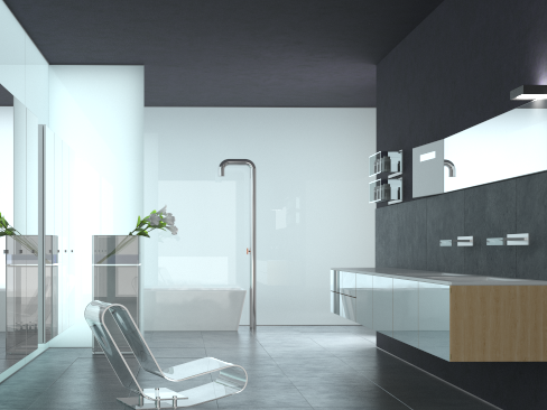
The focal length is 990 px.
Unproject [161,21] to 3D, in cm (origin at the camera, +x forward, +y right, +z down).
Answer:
(1085, -122, -199)

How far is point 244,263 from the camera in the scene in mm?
17119

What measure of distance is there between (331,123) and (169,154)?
2840mm

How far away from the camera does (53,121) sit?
1314 centimetres

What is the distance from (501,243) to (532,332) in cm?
83

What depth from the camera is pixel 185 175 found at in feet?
56.1

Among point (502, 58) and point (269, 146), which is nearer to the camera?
point (502, 58)

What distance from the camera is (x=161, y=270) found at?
1698cm

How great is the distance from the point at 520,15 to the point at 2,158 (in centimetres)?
413

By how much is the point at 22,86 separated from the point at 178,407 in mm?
4652

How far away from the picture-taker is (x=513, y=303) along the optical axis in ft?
23.0

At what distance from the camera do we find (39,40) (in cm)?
1174

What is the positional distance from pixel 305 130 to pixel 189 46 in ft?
17.8

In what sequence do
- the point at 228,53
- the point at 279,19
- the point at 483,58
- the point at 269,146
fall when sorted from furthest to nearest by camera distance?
1. the point at 269,146
2. the point at 228,53
3. the point at 279,19
4. the point at 483,58

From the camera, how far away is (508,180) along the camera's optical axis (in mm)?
8020

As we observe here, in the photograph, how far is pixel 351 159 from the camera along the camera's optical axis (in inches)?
684

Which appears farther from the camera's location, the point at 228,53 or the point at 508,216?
the point at 228,53

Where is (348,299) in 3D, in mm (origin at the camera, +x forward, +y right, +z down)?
(11185, 832, 1065)

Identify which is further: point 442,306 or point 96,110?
point 96,110

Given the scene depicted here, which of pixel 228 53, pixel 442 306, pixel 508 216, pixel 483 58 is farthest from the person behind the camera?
pixel 228 53

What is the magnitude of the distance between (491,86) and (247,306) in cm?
926

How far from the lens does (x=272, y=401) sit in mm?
8489

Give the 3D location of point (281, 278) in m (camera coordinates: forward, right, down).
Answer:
(17.17, 0.14, 1.27)
